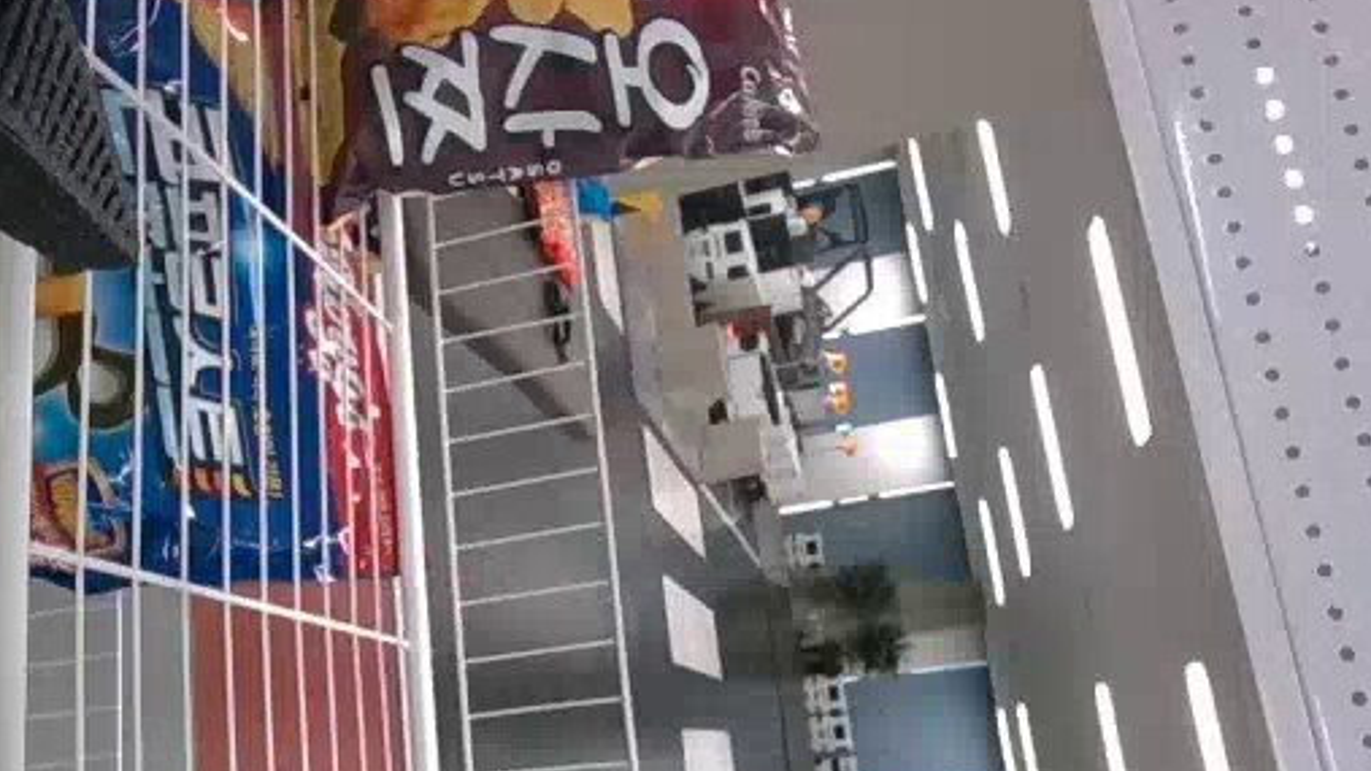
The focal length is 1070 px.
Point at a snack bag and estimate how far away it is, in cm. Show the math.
Pixel: (593, 44)
Edges: (308, 78), (788, 16)
Size in pixels = sqrt((788 - 308)**2 + (78 - 16)**2) = 484 px
True size ~ 22.5 cm
Distance from the camera = focal length * true size / size in pixels = 1070 * 22.5 / 484 = 49.7 cm
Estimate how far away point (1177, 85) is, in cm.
43.8
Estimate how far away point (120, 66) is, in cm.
44.6
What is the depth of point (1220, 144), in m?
0.428
